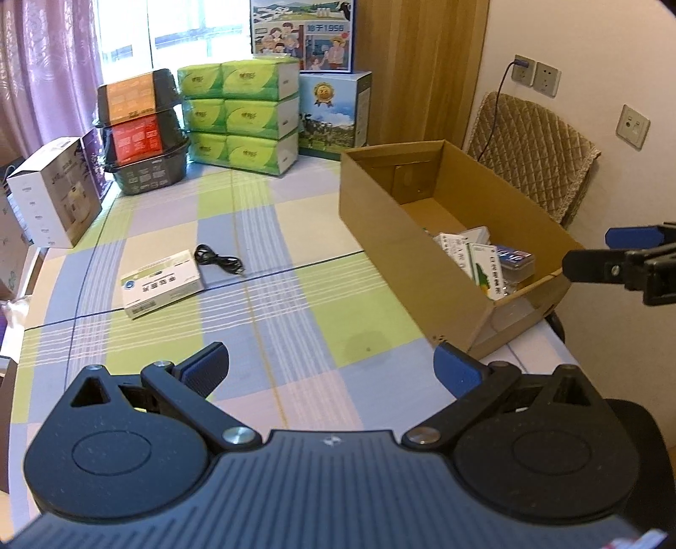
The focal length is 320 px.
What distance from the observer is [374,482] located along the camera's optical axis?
4.7cm

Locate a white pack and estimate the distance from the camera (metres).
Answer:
(163,283), 0.397 metres

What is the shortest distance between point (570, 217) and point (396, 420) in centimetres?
79.0

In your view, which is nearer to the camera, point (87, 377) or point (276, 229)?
point (87, 377)

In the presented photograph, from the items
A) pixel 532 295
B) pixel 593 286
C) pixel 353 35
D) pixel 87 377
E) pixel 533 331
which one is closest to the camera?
pixel 87 377

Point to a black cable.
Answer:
(219,260)

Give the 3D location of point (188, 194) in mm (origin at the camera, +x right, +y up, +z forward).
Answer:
(-302, 156, 602)

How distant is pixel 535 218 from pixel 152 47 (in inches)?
70.57

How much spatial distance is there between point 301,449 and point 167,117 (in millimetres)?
676

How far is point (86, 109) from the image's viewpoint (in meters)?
0.99

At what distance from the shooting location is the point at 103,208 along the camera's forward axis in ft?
1.85

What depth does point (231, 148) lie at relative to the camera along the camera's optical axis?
63.6cm

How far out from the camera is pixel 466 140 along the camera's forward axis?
100.4 centimetres

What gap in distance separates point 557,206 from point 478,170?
40.6 cm

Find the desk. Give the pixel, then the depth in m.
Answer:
(295, 321), 0.398 m

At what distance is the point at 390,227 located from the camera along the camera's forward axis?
1.284ft

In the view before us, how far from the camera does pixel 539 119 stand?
26.22 inches

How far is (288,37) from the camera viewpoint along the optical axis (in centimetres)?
53.8

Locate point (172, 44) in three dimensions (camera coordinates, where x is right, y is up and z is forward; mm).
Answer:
(-850, 1196, 1197)
